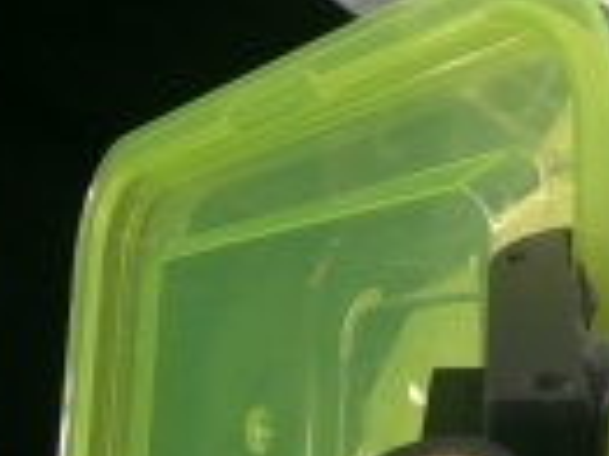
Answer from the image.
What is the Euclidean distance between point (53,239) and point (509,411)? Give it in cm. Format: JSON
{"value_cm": 119.6}

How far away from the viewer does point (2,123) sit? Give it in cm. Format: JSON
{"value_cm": 118.8}

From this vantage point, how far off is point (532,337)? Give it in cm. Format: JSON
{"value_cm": 8.4}

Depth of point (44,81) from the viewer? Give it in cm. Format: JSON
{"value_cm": 119.0}

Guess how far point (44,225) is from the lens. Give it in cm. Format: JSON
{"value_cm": 122.9}

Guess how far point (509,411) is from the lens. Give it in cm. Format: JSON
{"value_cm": 7.6}

